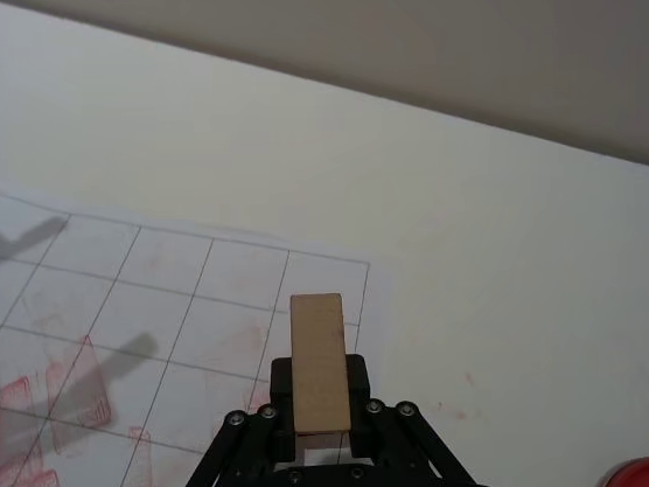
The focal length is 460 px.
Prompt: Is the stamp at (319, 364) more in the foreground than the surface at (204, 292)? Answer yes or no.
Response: yes

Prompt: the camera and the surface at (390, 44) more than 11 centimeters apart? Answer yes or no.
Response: yes

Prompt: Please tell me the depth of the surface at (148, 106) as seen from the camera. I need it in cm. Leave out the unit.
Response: 27.4

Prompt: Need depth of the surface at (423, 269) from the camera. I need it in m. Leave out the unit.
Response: 0.226

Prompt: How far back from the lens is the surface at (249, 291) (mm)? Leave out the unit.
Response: 216

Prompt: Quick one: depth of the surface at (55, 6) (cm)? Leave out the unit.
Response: 33.3

